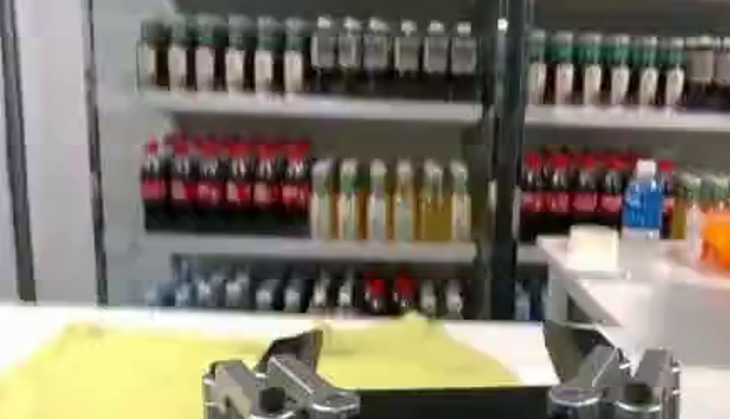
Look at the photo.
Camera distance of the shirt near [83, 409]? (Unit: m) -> 0.498 m
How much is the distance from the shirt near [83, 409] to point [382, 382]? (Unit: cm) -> 26.3 cm
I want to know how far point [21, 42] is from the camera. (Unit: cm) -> 204.7 cm
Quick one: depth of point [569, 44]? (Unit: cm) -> 137.7 cm
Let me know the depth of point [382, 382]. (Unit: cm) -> 54.5 cm
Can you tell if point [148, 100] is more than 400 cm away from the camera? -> no
